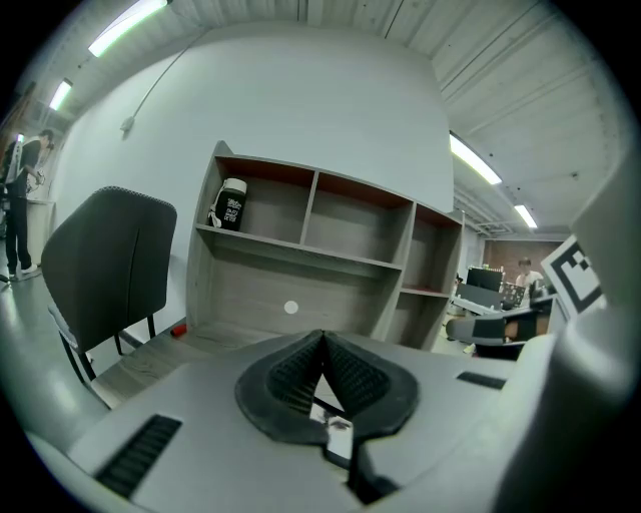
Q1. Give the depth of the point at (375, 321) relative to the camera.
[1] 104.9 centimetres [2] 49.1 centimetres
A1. [2] 49.1 centimetres

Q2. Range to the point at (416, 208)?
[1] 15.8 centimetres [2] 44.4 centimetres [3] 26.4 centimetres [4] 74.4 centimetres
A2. [2] 44.4 centimetres

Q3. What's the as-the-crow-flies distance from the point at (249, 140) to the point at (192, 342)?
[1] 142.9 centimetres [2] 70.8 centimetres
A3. [2] 70.8 centimetres

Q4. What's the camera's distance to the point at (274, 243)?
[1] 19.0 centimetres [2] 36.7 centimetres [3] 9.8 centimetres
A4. [2] 36.7 centimetres

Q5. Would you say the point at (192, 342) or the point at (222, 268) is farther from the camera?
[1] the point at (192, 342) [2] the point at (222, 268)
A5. [2] the point at (222, 268)

